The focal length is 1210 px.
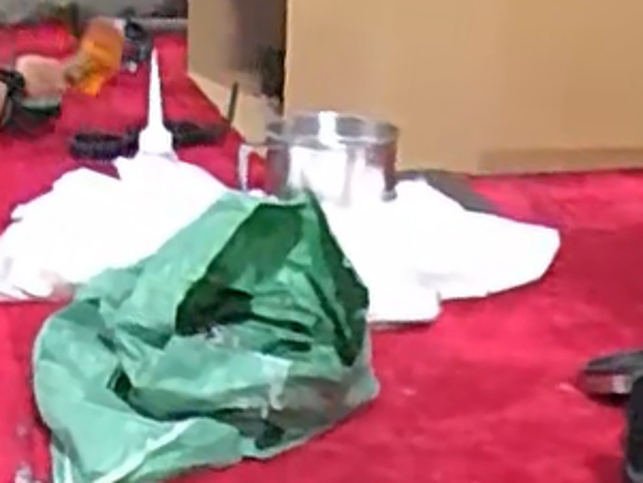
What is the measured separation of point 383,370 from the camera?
0.937 m

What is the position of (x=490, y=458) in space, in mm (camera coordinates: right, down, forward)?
(111, 144, 807)

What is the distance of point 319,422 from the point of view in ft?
2.637

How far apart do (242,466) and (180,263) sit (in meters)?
0.139

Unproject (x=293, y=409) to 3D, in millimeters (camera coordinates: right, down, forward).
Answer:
(-18, 109, 783)

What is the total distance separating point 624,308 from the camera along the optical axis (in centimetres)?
107.5

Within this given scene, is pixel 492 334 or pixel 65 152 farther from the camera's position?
pixel 65 152

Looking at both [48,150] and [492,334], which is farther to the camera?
[48,150]

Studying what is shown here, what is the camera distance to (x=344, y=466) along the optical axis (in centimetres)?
79.4

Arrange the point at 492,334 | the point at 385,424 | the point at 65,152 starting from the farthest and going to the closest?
the point at 65,152
the point at 492,334
the point at 385,424

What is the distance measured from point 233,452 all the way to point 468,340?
0.293m

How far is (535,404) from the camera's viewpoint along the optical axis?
89.1cm

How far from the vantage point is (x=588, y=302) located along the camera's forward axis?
1.089m

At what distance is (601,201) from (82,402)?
32.65 inches

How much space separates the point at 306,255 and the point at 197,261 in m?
0.180

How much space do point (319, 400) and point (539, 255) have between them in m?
0.418

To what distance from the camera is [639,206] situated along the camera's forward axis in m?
1.401

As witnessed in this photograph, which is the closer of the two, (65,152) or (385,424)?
(385,424)

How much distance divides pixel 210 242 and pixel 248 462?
147mm

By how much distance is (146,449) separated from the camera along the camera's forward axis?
71.4cm

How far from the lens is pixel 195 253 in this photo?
0.798 m

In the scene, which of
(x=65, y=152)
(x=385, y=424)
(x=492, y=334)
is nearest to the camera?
(x=385, y=424)

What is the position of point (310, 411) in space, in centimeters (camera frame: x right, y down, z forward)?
(-0.7, 11.1, 79.1)
